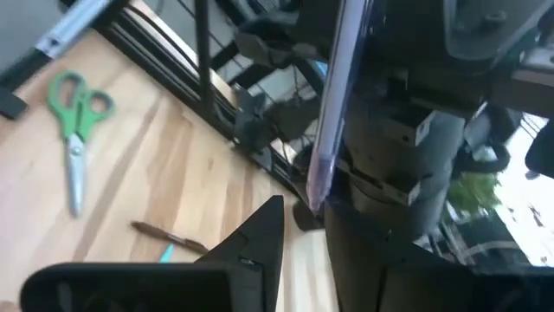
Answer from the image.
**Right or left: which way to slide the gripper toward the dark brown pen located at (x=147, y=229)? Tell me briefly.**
It's left for the dark brown pen located at (x=147, y=229).

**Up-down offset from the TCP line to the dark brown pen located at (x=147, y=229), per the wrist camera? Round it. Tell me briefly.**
The dark brown pen located at (x=147, y=229) is 6 inches down.

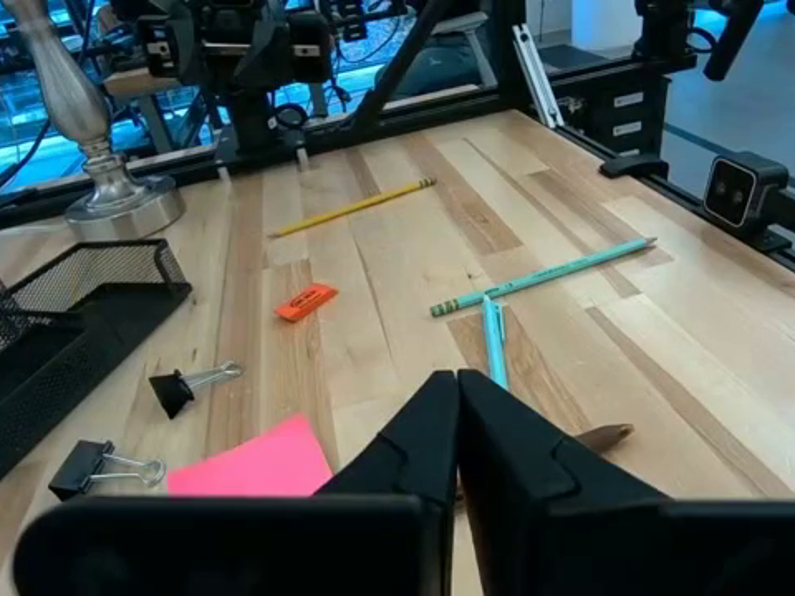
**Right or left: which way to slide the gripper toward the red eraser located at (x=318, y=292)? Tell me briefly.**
It's left for the red eraser located at (x=318, y=292).

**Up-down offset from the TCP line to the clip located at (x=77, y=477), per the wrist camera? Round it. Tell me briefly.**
The clip located at (x=77, y=477) is 5 inches down.

